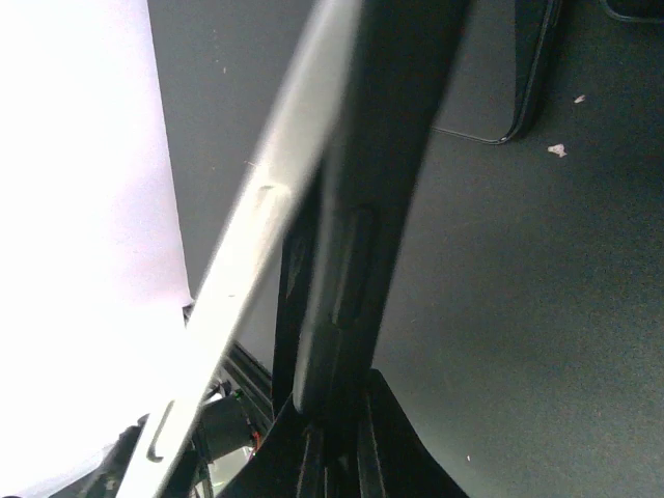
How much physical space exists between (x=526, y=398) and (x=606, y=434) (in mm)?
32

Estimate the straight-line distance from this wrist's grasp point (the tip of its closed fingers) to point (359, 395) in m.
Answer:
0.031

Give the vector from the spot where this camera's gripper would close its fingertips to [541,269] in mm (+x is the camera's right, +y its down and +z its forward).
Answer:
(83, -26, 66)

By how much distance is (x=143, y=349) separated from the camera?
0.726m

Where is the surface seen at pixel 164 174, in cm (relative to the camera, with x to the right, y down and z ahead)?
(-27.9, -12.9, 69.0)

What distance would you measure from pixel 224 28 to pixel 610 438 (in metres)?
0.404

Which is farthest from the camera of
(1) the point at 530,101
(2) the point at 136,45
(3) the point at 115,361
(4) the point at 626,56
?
(3) the point at 115,361

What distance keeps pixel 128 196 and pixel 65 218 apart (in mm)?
96

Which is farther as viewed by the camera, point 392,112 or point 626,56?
point 626,56

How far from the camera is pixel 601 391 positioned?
5.93 inches

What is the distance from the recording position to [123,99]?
63.7cm

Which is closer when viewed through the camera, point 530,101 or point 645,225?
point 645,225

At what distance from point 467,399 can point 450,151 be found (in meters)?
0.125

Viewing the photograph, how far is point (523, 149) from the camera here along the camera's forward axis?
15.8 centimetres

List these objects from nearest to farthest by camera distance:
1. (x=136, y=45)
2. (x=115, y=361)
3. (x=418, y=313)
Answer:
(x=418, y=313)
(x=136, y=45)
(x=115, y=361)

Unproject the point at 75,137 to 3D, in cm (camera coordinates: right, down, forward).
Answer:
(-38.4, -17.1, 61.1)

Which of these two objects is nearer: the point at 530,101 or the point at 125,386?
the point at 530,101

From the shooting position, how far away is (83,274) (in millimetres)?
650

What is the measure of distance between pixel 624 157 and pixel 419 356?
143 millimetres

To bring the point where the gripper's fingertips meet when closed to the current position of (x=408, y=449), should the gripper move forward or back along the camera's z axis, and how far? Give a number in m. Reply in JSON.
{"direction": "back", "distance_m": 0.036}

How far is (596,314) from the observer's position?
0.147 m

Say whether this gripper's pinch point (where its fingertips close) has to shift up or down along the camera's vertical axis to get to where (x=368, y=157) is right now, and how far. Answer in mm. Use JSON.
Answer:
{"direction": "up", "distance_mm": 44}

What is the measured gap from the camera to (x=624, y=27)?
12.4 cm

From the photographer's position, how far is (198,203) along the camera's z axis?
1.778 ft

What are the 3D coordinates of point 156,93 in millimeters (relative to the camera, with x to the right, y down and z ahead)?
(-282, -257, 661)

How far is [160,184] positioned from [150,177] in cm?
1.8

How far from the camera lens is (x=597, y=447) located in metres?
0.155
